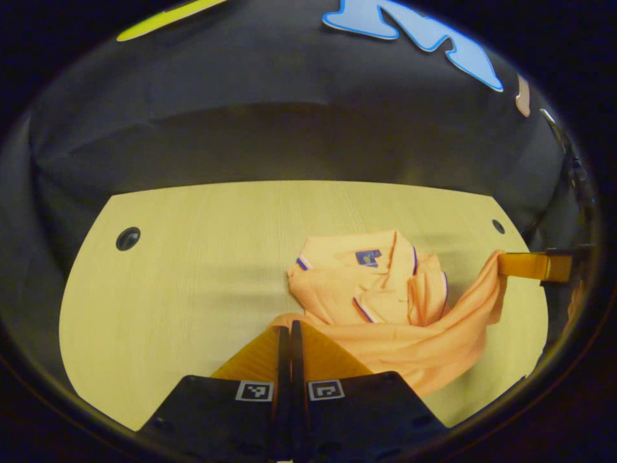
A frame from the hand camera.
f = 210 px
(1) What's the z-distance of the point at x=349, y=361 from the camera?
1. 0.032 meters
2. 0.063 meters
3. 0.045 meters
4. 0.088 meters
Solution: 4.
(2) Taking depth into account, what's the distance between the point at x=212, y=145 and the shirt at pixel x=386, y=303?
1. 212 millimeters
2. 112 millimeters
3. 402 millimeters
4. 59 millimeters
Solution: 3.
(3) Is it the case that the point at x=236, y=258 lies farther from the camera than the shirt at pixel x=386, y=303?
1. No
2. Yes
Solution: 2.
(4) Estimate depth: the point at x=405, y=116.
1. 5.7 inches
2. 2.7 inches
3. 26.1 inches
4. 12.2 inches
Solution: 4.
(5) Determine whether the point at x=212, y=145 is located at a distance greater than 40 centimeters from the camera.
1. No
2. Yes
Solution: 1.
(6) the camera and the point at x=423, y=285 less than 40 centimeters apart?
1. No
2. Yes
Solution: 2.
